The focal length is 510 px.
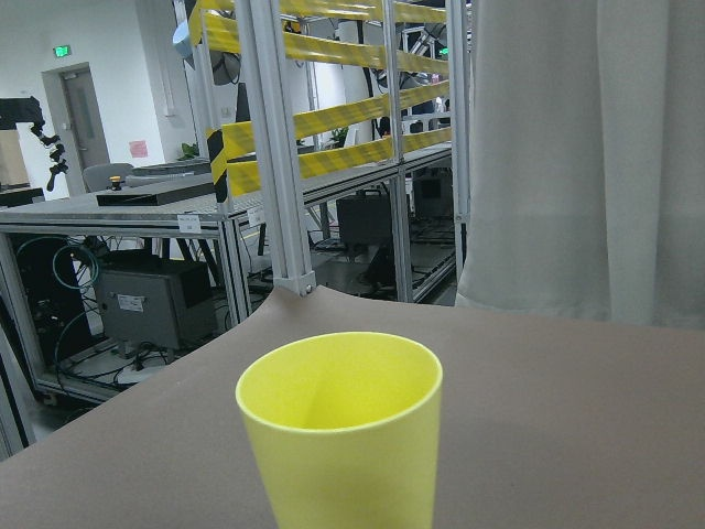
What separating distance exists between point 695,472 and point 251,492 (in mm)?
244

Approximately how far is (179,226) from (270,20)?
91.6cm

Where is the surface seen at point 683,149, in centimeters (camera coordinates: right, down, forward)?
(47.7, -16.9, 73.4)

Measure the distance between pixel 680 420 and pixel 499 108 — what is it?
655 mm

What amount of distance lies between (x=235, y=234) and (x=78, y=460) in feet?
3.253

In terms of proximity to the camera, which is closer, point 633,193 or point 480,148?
point 633,193

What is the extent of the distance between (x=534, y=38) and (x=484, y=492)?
0.743 m

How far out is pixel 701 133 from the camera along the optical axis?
719 mm

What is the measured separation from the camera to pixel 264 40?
557 millimetres

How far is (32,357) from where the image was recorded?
194.5 centimetres

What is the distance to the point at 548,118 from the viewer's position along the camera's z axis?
0.829 meters

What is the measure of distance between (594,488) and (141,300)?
6.022 ft

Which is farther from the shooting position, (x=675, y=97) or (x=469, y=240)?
(x=469, y=240)

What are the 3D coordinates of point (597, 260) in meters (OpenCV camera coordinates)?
(0.408, -0.010, 0.851)

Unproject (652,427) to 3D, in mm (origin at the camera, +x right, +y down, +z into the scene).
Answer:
(183, 98, 311)

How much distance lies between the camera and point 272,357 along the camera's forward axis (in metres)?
0.211

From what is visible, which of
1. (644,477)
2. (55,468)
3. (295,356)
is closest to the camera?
(295,356)

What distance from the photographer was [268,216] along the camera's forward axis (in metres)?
0.627

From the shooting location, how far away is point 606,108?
750 mm

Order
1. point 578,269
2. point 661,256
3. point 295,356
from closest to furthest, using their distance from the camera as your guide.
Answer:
point 295,356, point 661,256, point 578,269

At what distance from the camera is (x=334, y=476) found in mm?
176

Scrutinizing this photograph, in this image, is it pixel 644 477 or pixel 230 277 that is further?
pixel 230 277

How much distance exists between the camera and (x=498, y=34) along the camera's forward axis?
32.40 inches
